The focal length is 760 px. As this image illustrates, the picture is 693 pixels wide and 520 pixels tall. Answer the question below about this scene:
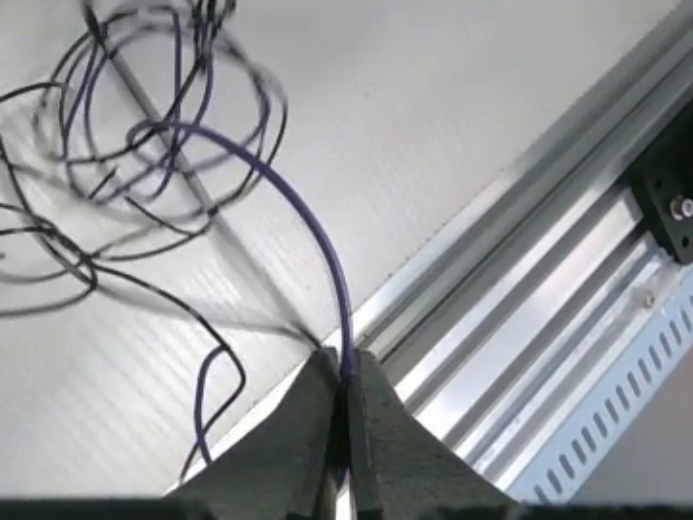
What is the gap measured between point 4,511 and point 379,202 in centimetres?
29.9

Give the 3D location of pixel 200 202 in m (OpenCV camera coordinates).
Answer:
(-0.058, -0.022, 0.285)

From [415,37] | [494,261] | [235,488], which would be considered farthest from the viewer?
[494,261]

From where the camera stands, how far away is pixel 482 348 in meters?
0.363

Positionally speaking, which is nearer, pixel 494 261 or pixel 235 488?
pixel 235 488

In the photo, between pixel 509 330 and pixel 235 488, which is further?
pixel 509 330

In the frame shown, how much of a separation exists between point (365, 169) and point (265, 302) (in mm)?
72

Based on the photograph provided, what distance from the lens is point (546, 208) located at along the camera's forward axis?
0.380 metres

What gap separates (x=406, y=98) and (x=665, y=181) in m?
0.173

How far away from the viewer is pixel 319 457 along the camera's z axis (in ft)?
0.287

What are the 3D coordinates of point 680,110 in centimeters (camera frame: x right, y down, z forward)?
(19.0, -8.5, 42.8)

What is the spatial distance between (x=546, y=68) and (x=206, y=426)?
0.781 feet

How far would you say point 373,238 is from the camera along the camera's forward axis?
32.7 centimetres

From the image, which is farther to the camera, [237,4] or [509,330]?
[509,330]

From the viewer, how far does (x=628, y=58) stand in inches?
15.90

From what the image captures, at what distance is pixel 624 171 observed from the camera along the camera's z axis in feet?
1.338

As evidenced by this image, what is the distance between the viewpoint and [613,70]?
39.8 cm

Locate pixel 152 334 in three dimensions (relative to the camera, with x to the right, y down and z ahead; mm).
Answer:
(-75, 29, 278)

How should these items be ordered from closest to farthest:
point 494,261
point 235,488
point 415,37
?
1. point 235,488
2. point 415,37
3. point 494,261

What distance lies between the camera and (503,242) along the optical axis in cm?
36.8

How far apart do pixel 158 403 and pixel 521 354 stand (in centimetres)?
18.6

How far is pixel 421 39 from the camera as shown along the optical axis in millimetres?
333

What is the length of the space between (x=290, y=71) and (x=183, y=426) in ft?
0.484
